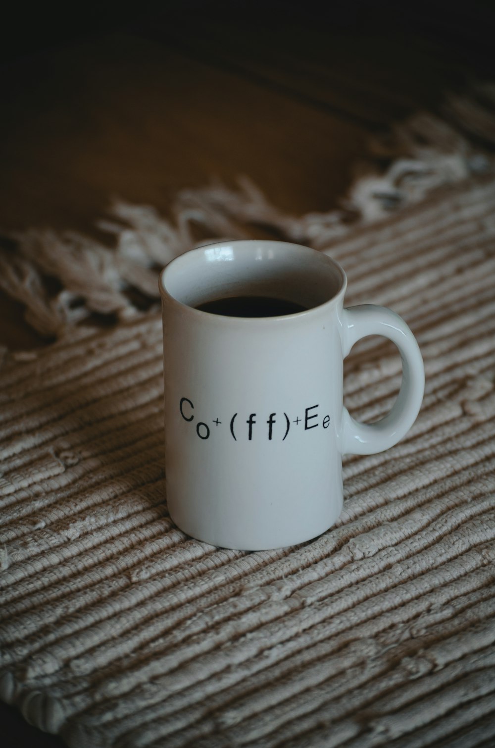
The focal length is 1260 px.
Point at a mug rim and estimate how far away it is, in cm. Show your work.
Location: (250, 243)
Edges: (158, 281), (345, 281)
Span in the image = 345 − 158 = 187 px
True span ≈ 8.1 cm
Distance from the camera = focal length × true span / span in the image = 1260 × 8.1 / 187 = 54.6 cm
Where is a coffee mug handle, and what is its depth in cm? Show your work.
Location: (408, 387)
Edges: (383, 306), (383, 450)
Span in the image = 450 − 306 = 144 px
True span ≈ 6.5 cm
Distance from the camera = focal length × true span / span in the image = 1260 × 6.5 / 144 = 56.9 cm
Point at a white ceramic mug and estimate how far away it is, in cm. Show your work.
Location: (268, 395)
Edges: (256, 550), (276, 242)
Span in the image = √((276 − 256)² + (550 − 242)²) = 309 px
True span ≈ 13.4 cm
Distance from the camera = focal length × true span / span in the image = 1260 × 13.4 / 309 = 54.6 cm
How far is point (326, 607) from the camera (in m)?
0.540
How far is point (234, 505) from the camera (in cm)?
55.1
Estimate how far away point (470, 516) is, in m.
0.587
